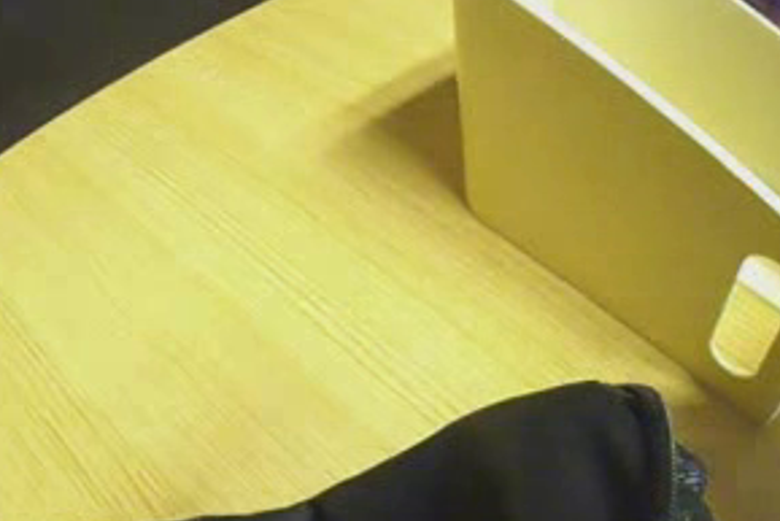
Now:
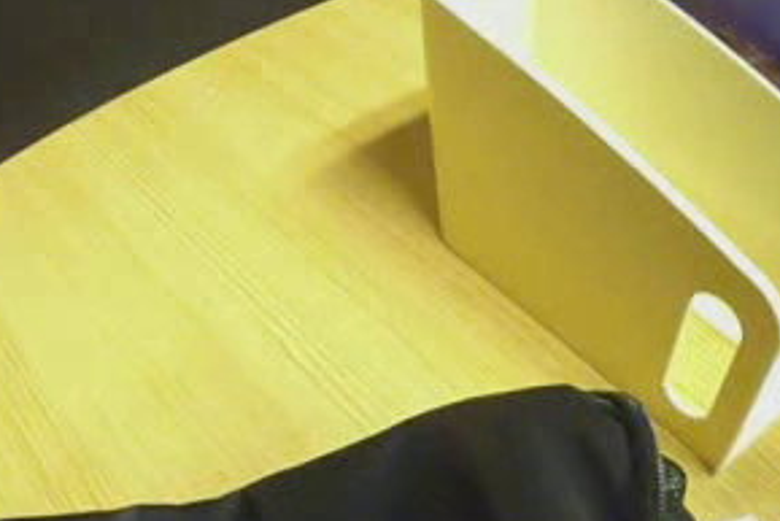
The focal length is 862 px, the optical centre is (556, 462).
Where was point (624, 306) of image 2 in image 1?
[668, 271]
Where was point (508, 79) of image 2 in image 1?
[551, 51]
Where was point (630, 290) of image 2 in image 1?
[674, 254]
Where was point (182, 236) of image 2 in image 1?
[201, 220]
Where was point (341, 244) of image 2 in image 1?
[365, 219]
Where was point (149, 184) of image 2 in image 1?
[161, 169]
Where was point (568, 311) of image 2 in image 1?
[606, 277]
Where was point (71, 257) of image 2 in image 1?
[87, 248]
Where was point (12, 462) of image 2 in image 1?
[48, 463]
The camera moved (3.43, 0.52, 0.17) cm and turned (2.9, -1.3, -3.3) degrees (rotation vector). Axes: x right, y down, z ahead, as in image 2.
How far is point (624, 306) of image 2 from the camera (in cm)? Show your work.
In image 1: (668, 271)
Lens distortion: too large to triangulate
Estimated depth ≈ 36.2 cm
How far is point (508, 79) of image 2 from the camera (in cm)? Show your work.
In image 1: (551, 51)
Lens distortion: too large to triangulate
Estimated depth ≈ 30.6 cm
